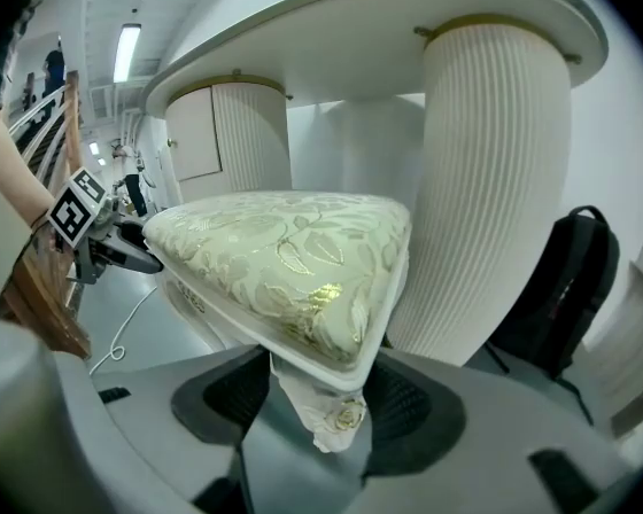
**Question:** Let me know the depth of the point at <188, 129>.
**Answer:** Approx. 309 mm.

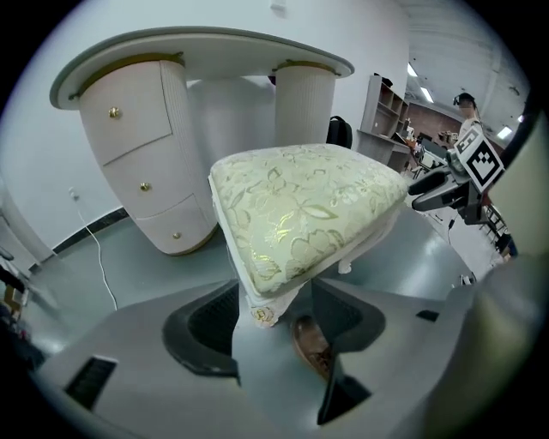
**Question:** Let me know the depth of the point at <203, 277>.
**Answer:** Approx. 313 mm.

